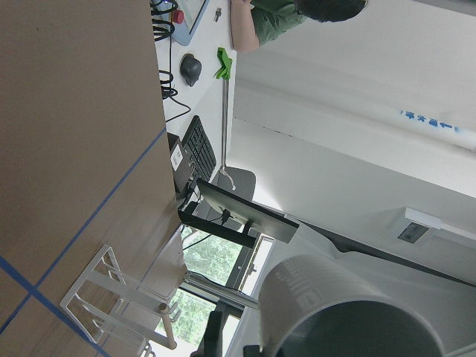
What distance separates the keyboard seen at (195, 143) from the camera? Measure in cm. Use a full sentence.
Relative to the camera, the keyboard seen at (195, 143) sits at a depth of 122 cm.
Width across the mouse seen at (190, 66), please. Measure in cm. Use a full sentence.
The breadth of the mouse seen at (190, 66) is about 7 cm.
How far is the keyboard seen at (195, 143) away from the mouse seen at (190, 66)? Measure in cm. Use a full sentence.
The vector from the keyboard seen at (195, 143) to the mouse seen at (190, 66) has a length of 33 cm.
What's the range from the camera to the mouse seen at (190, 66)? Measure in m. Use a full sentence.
The mouse seen at (190, 66) lies at roughly 0.95 m from the camera.
